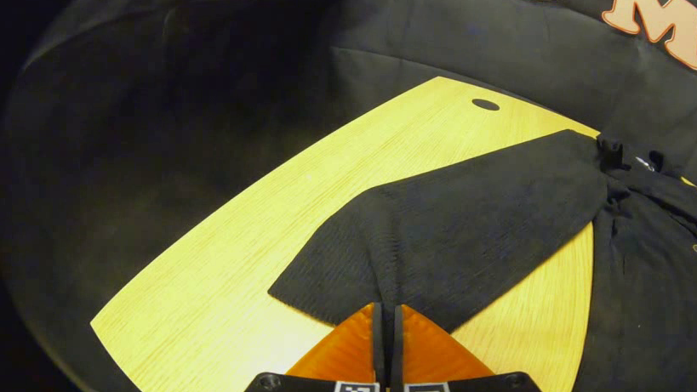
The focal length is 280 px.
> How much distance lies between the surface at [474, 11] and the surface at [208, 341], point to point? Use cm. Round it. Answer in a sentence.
That's roughly 85 centimetres.
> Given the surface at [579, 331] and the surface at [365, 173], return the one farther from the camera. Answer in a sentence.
The surface at [365, 173], it's more distant.
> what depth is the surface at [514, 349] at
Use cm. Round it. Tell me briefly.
10 centimetres from the camera.
